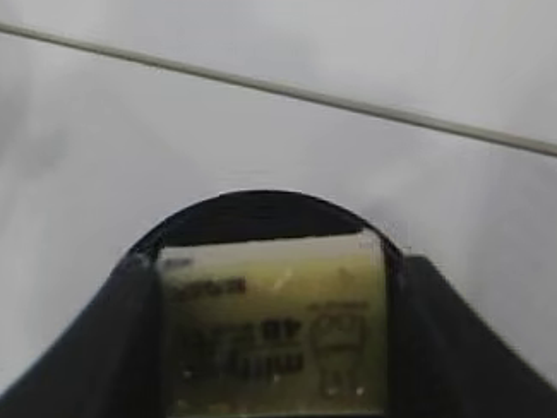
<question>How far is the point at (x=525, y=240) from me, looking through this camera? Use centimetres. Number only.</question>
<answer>30.6</answer>
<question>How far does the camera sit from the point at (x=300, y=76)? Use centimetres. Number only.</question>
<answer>32.9</answer>
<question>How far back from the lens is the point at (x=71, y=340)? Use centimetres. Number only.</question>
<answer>9.5</answer>
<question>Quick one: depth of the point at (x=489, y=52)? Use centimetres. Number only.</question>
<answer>33.0</answer>
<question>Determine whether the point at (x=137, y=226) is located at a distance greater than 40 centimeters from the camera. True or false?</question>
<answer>False</answer>
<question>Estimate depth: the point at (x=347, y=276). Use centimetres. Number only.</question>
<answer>11.6</answer>
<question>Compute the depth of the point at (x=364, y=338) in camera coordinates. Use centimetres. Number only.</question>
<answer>11.7</answer>
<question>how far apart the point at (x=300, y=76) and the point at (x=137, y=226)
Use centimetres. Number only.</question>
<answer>8.6</answer>
